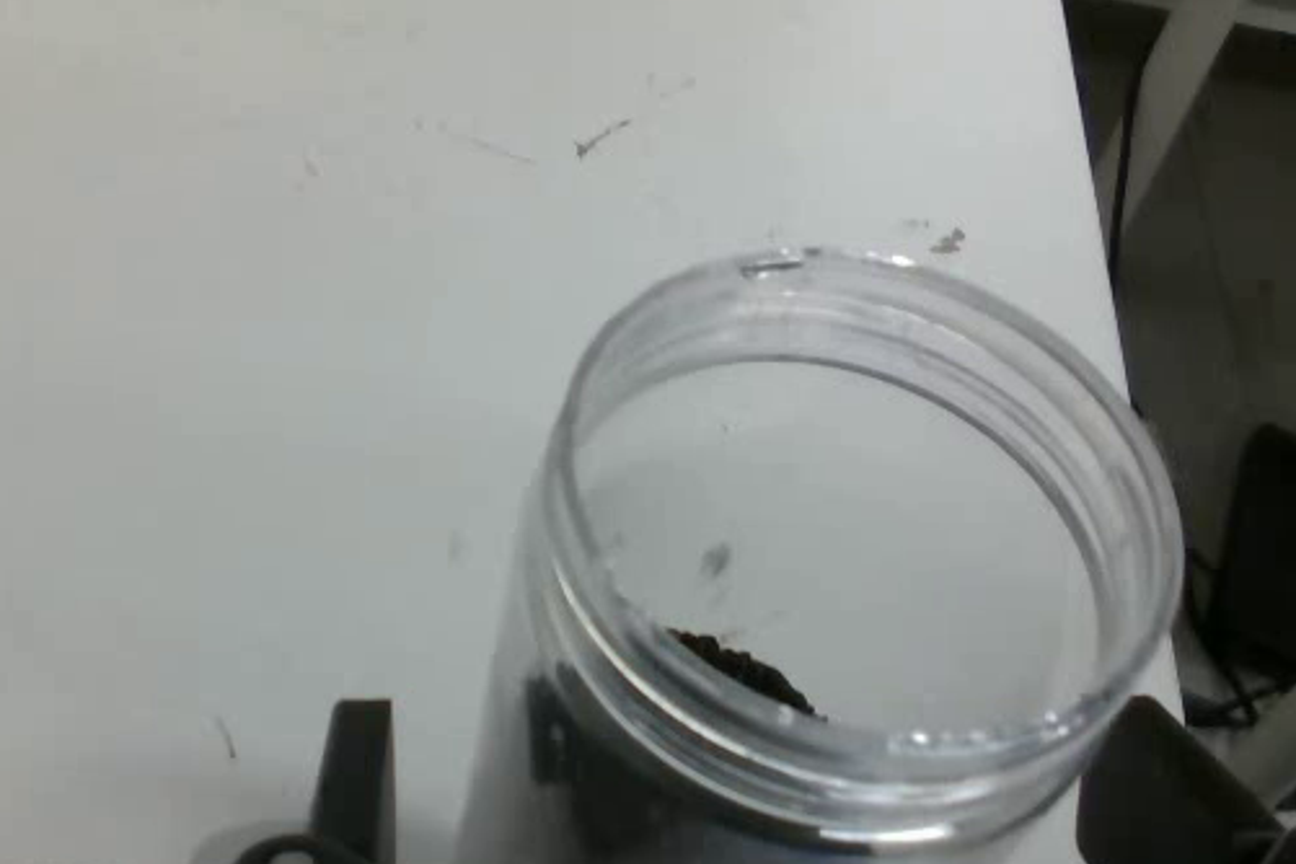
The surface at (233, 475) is 0.000 meters above the table.
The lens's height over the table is 0.292 meters.
